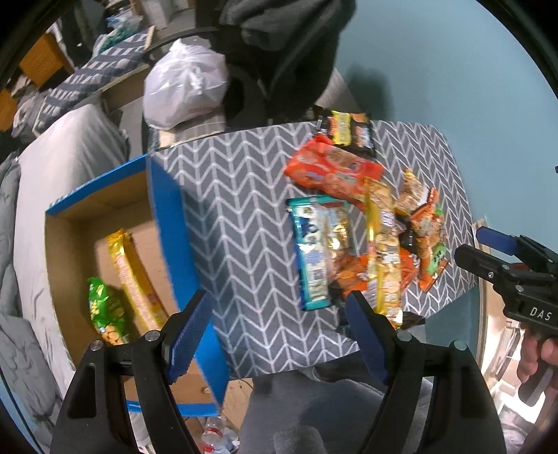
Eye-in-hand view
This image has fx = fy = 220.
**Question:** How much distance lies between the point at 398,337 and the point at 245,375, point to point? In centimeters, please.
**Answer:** 28.6 centimeters

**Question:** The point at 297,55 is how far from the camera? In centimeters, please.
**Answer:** 26.9 centimeters

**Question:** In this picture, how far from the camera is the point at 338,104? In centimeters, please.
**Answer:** 79.2 centimeters

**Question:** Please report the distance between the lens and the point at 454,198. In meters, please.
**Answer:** 0.344 meters

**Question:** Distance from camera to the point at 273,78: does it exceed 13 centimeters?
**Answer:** yes

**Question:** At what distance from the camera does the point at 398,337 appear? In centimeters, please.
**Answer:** 6.9 centimeters

